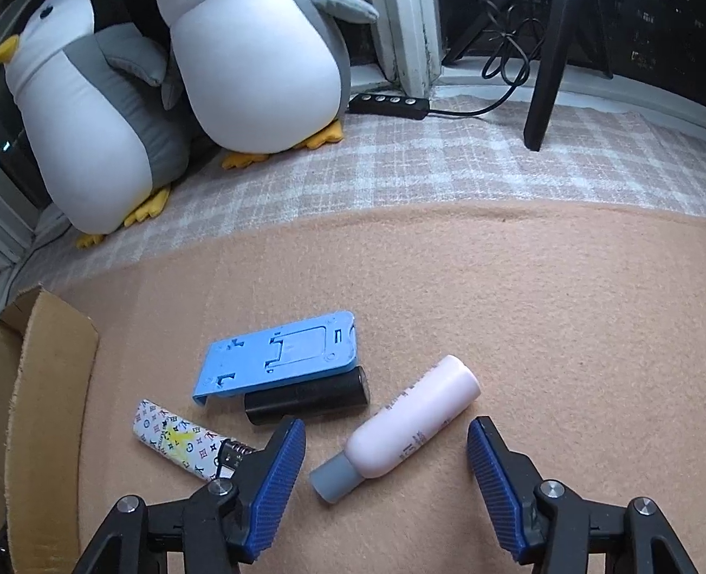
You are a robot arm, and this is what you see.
Q: pixel (449, 154) vs pixel (348, 475), which is further away
A: Pixel (449, 154).
Q: Range to pixel (321, 230), in cm?
A: About 19.2 centimeters.
Q: Tell me how far into the scene pixel (668, 284) sits, measured from the camera. (in cm)
A: About 12.4 centimeters.
Q: From where the camera sits, does pixel (564, 477) lie nearer than pixel (565, 249)? True or false?
A: True.
